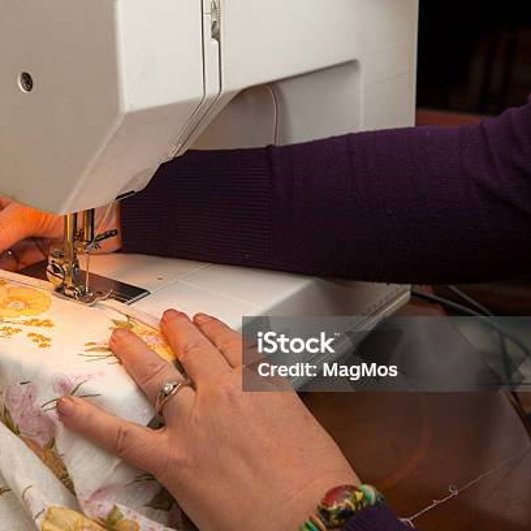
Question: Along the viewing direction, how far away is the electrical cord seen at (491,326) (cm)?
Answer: Close to 114.4cm.

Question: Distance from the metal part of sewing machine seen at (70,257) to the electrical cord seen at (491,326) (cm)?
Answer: Best guess: 38.1cm.

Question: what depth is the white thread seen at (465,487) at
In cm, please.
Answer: 90.9cm or so.

